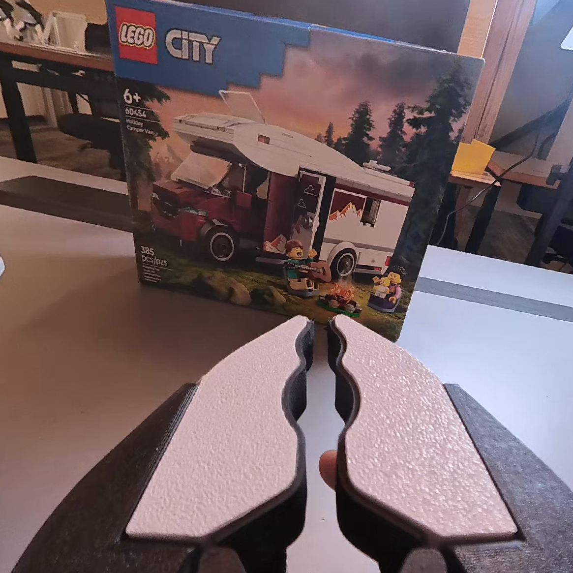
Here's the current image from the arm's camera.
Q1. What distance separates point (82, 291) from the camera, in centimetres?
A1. Point (82, 291) sits about 38.9 centimetres away.

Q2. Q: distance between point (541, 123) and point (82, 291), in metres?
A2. About 3.645 metres, straight-line.

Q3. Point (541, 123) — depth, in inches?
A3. Approximately 120.6 inches.

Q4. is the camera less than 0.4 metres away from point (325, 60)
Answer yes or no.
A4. Yes.

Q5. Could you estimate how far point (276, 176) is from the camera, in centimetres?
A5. Maybe 33.3 centimetres.

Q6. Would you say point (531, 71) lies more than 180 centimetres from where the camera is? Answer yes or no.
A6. Yes.

